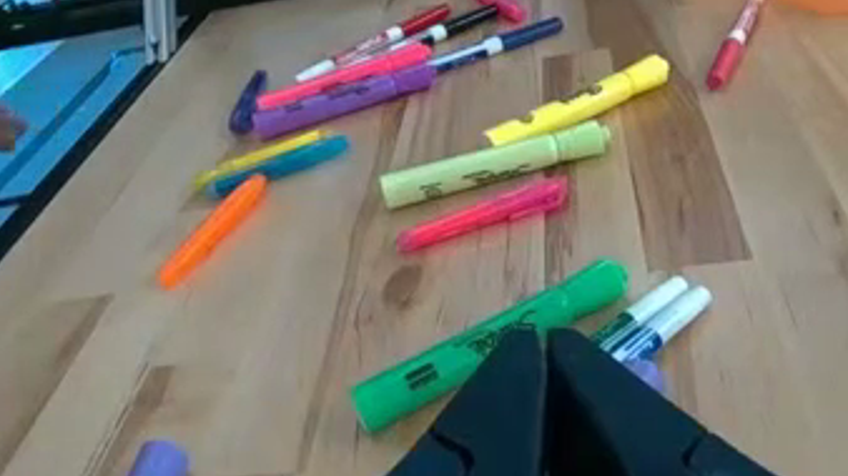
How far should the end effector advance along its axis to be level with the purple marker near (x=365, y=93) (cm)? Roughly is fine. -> The axial distance from the jaws to the purple marker near (x=365, y=93) is 42 centimeters.
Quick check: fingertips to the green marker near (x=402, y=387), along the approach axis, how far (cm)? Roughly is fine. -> The forward distance from the fingertips along the gripper's pointing direction to the green marker near (x=402, y=387) is 16 centimeters.
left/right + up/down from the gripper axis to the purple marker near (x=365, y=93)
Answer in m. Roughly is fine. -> The sideways and vertical offset from the gripper's axis to the purple marker near (x=365, y=93) is 0.08 meters left and 0.05 meters down.
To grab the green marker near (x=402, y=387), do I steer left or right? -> In this image, the green marker near (x=402, y=387) sits on the gripper's left.
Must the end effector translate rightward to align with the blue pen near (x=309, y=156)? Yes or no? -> no
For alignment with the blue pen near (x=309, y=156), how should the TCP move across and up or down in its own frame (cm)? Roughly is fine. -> In the gripper's frame, pointing the fingers straight at the blue pen near (x=309, y=156) calls for a shift of 11 centimeters left and 8 centimeters down.
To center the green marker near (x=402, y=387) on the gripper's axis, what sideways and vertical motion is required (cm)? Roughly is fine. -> In the gripper frame, pointing the fingers straight at the green marker near (x=402, y=387) calls for a shift of 4 centimeters left and 11 centimeters down.
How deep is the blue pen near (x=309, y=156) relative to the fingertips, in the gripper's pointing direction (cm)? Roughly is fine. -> The along-axis distance from the fingertips to the blue pen near (x=309, y=156) works out to 36 centimeters.
